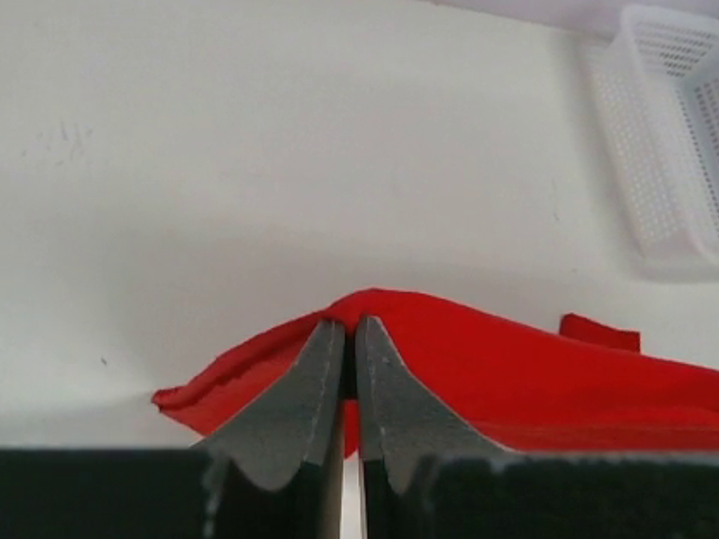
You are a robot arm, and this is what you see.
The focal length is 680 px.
> In this image, is the red cloth at [577, 385] over 100 millimeters away from the camera?
yes
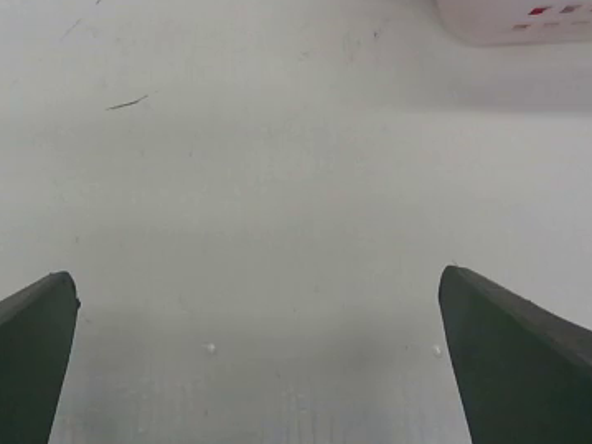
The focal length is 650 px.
> In this image, is the surface at [243, 20] over 97 millimeters away from the camera?
yes
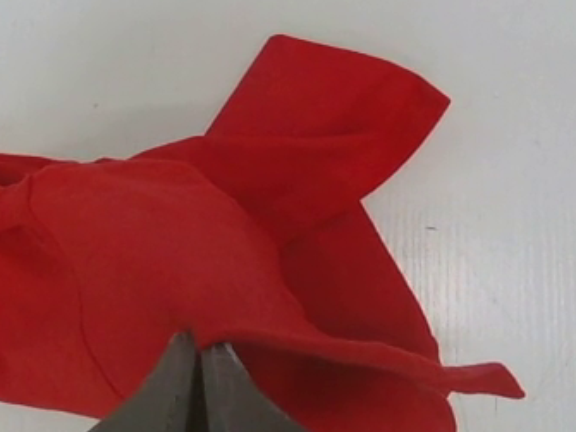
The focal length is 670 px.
> In this image, is the surface at [57, 7] over 900 millimeters away from the camera?
no
